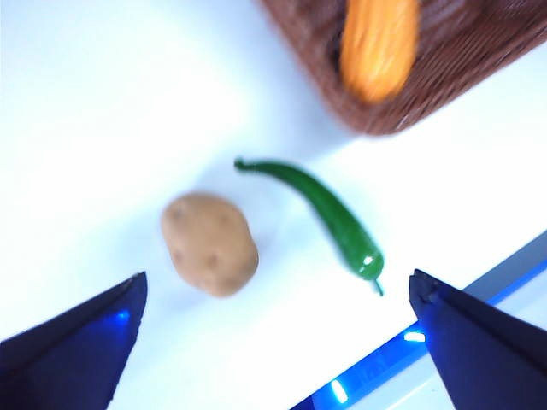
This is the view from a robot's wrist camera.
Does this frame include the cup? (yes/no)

No

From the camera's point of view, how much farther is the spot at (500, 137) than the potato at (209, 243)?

Approximately 0.089 m

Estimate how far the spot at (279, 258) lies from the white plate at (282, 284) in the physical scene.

Not in the image

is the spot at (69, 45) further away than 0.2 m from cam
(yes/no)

Yes

